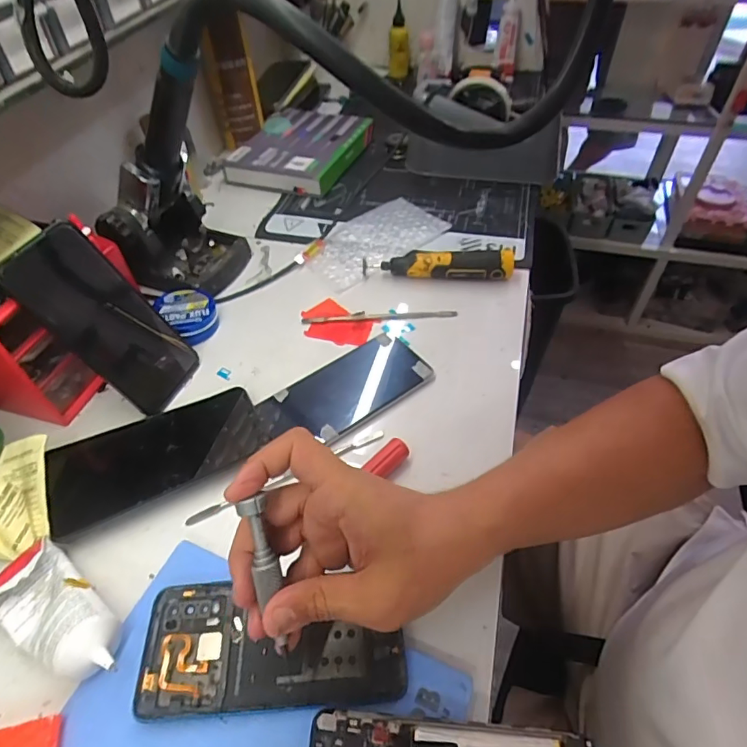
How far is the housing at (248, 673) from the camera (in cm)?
31.4
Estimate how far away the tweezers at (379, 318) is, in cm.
52.2
